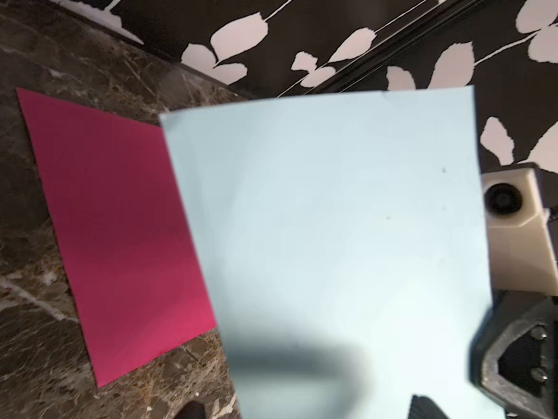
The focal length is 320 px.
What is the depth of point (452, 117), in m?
0.12
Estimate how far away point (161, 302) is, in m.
0.28
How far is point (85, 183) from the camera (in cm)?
25.4
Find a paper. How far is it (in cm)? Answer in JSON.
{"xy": [126, 249], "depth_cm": 26.5}
